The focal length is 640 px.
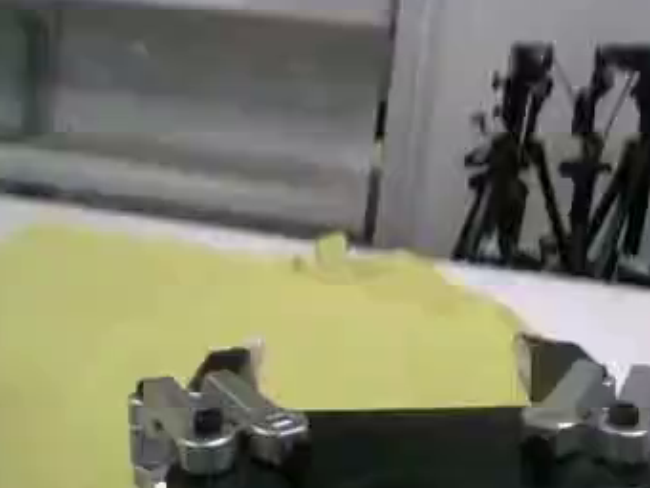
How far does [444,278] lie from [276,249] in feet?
0.599

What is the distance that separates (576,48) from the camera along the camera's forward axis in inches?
58.60

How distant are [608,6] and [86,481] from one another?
1558 millimetres

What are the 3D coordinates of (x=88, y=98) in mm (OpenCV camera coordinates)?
(-584, -363, 1617)

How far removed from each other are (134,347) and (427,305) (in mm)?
252

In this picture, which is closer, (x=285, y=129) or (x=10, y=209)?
(x=10, y=209)

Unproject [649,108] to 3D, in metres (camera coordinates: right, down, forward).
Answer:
(0.624, -0.261, 1.157)

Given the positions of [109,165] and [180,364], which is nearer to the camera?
[180,364]

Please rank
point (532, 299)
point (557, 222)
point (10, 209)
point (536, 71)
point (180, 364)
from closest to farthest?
point (180, 364) → point (532, 299) → point (10, 209) → point (536, 71) → point (557, 222)

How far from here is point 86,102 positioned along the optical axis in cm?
162.0

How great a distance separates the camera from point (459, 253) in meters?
1.425

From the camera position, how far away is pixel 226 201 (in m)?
1.189

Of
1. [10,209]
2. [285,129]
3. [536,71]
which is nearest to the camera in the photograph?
[10,209]

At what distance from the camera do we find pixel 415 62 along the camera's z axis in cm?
148.9

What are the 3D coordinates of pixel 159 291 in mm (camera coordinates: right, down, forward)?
(-137, 39, 545)

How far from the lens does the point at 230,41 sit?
4.949 feet

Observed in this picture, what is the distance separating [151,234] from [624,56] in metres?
0.910

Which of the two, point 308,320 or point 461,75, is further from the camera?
point 461,75

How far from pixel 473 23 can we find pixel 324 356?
1.274m

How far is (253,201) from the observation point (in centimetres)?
117.6

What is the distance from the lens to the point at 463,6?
4.929ft

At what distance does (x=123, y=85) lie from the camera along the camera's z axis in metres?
1.590

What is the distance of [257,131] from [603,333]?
114.5cm
